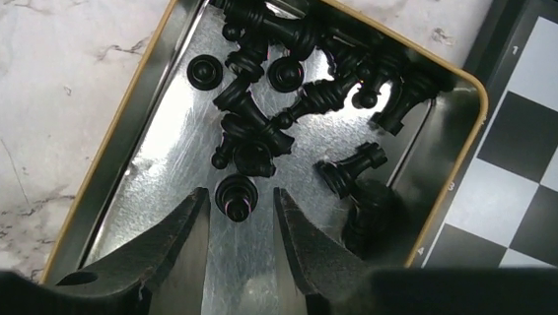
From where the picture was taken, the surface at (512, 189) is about 0.192 m away.
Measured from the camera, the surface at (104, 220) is 0.196 m away.
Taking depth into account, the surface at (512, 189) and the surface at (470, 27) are 0.075 m apart.
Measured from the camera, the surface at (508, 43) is 0.181 m away.
